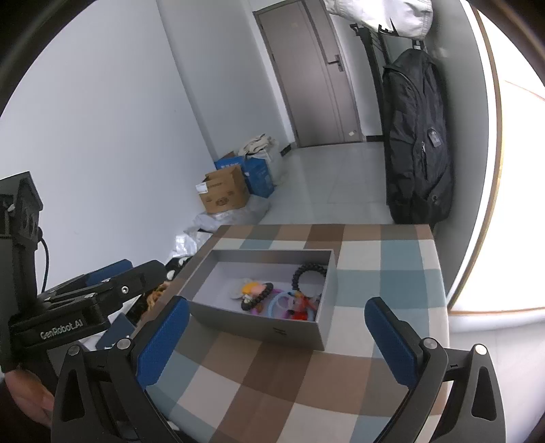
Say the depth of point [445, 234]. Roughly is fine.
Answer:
I'd estimate 42 centimetres.
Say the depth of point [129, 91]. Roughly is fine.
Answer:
I'd estimate 70 centimetres.
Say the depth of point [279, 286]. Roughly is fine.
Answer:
I'd estimate 28 centimetres.
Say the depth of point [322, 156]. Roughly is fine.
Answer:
I'd estimate 200 centimetres.
